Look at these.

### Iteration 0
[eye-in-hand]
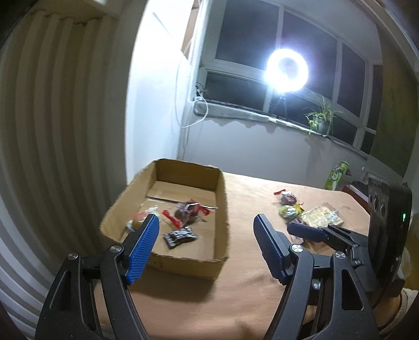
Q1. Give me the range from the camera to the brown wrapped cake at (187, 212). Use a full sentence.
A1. The brown wrapped cake at (187, 212) has a depth from the camera of 11.0 inches.

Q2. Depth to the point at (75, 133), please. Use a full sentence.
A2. The z-distance from the camera to the point at (75, 133) is 8.6 inches.


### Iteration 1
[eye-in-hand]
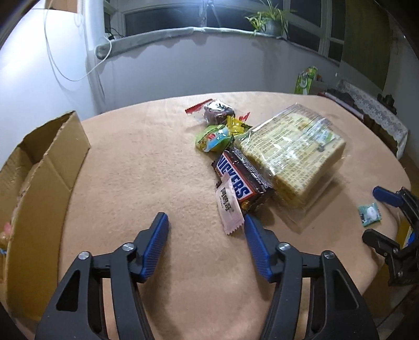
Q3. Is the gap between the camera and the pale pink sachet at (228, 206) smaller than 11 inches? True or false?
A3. true

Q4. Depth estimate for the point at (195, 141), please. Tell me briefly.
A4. The point at (195, 141) is at a depth of 7.8 inches.

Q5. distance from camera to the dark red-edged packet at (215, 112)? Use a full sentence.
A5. The dark red-edged packet at (215, 112) is at a depth of 8.0 inches.

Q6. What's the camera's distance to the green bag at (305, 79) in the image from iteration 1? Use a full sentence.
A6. The green bag at (305, 79) in the image from iteration 1 has a depth from the camera of 27.8 inches.

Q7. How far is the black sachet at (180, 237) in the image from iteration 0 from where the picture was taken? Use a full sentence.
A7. From where the picture was taken, the black sachet at (180, 237) in the image from iteration 0 is about 9.6 inches away.

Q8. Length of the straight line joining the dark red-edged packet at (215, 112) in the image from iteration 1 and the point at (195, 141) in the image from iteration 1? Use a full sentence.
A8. The distance of the dark red-edged packet at (215, 112) in the image from iteration 1 from the point at (195, 141) in the image from iteration 1 is about 1.9 inches.

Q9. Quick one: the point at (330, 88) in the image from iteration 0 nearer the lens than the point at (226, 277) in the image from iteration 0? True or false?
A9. false

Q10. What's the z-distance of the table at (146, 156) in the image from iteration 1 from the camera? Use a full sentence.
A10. Along the camera's viewing axis, the table at (146, 156) in the image from iteration 1 is 7.1 inches out.

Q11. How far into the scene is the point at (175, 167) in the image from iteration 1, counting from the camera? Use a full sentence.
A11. The camera depth at the point at (175, 167) in the image from iteration 1 is 6.7 inches.

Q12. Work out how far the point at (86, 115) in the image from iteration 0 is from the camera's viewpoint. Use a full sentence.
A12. The depth of the point at (86, 115) in the image from iteration 0 is 8.0 inches.

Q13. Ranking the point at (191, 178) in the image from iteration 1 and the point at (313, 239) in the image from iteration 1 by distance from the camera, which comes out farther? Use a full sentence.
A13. Between the point at (191, 178) in the image from iteration 1 and the point at (313, 239) in the image from iteration 1, the greater distance from the camera belongs to the point at (191, 178) in the image from iteration 1.

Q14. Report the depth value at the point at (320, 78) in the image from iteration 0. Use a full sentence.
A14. From where the picture was taken, the point at (320, 78) in the image from iteration 0 is about 50.1 inches away.

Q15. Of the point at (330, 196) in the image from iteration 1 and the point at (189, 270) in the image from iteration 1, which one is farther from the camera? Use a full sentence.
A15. Of the point at (189, 270) in the image from iteration 1 and the point at (330, 196) in the image from iteration 1, the one sitting further away is the point at (330, 196) in the image from iteration 1.

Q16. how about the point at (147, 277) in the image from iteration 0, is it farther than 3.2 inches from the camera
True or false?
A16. true

